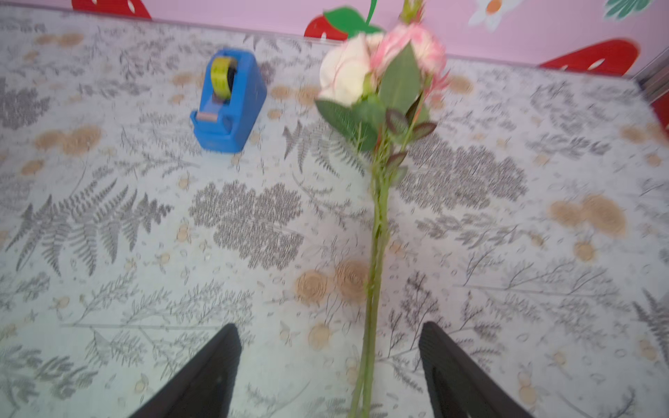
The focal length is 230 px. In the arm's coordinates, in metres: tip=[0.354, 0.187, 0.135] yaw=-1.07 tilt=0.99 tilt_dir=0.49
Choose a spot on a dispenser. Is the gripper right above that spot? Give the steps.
Dispenser: pixel (227, 105)
Going straight down, the gripper lands at: (330, 344)
Gap right in the picture: about -0.124 m
Gap up in the picture: about 0.228 m
Picture right, in the arm's axes = (cos(yaw), sin(yaw)) = (cos(-1.07), sin(-1.07)) = (0.480, -0.877)
Picture up, in the arm's axes = (-sin(yaw), cos(yaw)) = (0.877, 0.480)
Move = gap right * picture right + gap up * picture up = -0.124 * (0.480, -0.877) + 0.228 * (0.877, 0.480) = (0.140, 0.218) m
New position = tip + move = (0.354, 0.187) + (0.140, 0.218) = (0.494, 0.405) m
Length of the move = sqrt(0.140^2 + 0.218^2) = 0.259 m
Lined up (within 0.02 m)? 0.259 >= 0.02, so no
